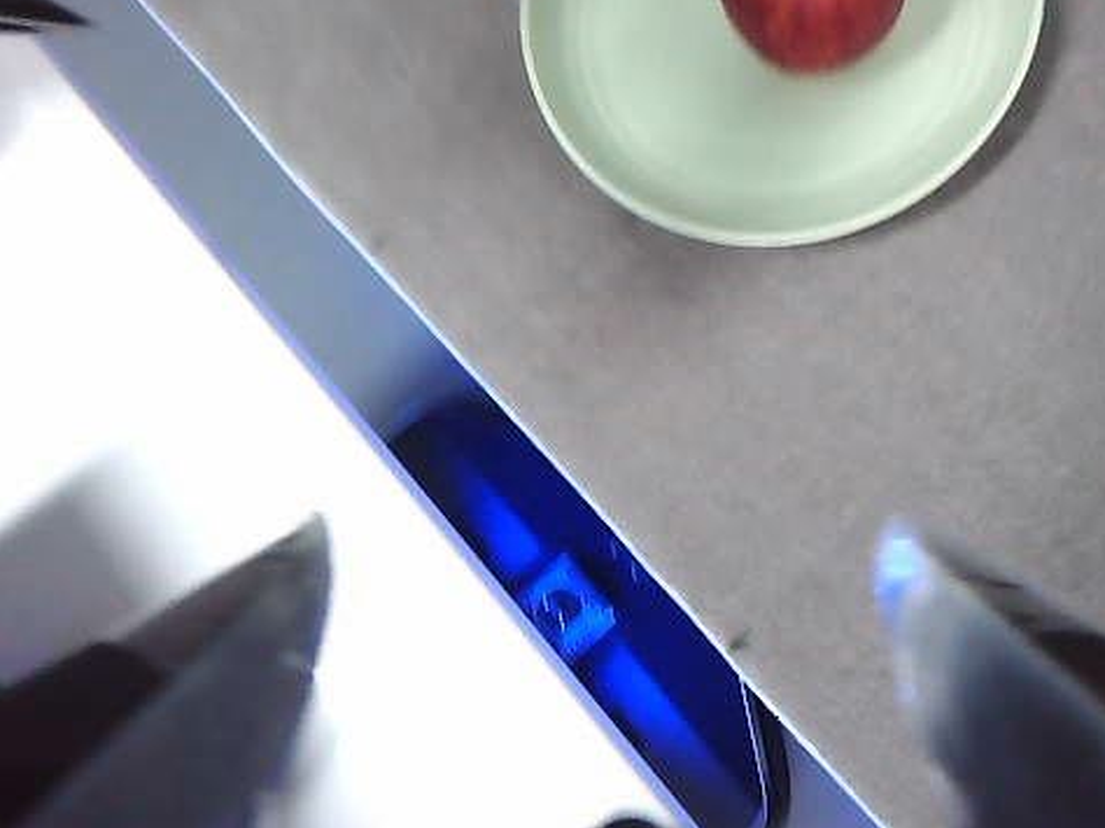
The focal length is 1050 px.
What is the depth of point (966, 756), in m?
0.110
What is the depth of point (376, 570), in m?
0.417
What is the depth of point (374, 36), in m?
0.462
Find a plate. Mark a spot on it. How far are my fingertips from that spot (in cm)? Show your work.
Where the fingertips would meet: at (612, 547), depth ~ 13.4 cm
Plate: at (721, 148), depth ~ 42.6 cm
Forward = object depth - fingertip depth = 42.6 - 13.4 = 29.2 cm
Right of the fingertips ~ 4.4 cm
Down from the fingertips ~ -10.6 cm
Distance = sqrt(forward**2 + right**2 + down**2) = sqrt(29.2**2 + 4.4**2 + (-10.6)**2) = 31.4 cm
